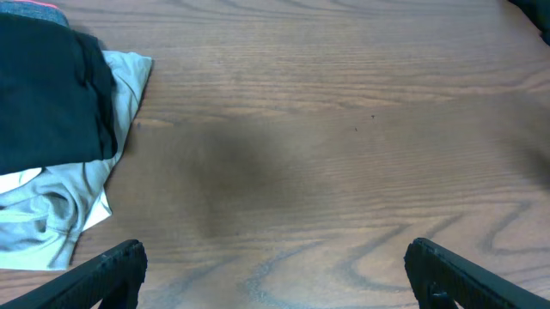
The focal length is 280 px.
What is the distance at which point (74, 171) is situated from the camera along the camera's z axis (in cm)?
28.6

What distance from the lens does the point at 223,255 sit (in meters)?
0.317

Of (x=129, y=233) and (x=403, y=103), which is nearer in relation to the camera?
(x=129, y=233)

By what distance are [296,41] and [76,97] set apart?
0.330 m

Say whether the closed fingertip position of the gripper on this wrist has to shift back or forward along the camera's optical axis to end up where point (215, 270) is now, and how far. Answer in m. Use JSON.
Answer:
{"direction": "forward", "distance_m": 0.214}

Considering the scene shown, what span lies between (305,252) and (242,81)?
0.260 m

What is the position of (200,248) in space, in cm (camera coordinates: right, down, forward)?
(-8.7, 10.7, 31.7)

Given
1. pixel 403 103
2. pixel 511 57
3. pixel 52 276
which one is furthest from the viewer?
pixel 511 57

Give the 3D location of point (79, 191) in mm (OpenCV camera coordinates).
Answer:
(-203, 38, 283)

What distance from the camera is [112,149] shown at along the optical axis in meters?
0.299

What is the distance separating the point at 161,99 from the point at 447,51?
1.617 feet

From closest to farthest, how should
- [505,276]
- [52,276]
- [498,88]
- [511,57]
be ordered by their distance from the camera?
[52,276]
[505,276]
[498,88]
[511,57]

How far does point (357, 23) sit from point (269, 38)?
169 mm

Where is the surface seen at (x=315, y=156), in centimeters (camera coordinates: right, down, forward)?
(5.2, 0.2, 38.2)

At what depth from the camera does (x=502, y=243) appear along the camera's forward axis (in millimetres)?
359

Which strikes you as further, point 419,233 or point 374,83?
point 374,83

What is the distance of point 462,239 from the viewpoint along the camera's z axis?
355 millimetres

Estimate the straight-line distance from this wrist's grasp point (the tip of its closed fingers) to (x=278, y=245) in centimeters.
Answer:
24.4

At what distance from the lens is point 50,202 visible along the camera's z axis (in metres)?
0.263

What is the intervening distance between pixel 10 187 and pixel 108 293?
0.905ft

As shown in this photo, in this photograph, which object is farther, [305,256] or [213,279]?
[305,256]

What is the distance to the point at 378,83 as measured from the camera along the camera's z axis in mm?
448

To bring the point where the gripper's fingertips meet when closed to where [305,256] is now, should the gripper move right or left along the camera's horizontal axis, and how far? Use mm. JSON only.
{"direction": "right", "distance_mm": 34}

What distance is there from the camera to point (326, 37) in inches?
18.87

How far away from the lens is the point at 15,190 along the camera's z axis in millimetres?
266

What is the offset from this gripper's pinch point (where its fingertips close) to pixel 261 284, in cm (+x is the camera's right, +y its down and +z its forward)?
(-1.6, 11.0, 21.4)

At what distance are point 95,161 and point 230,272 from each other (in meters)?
0.193
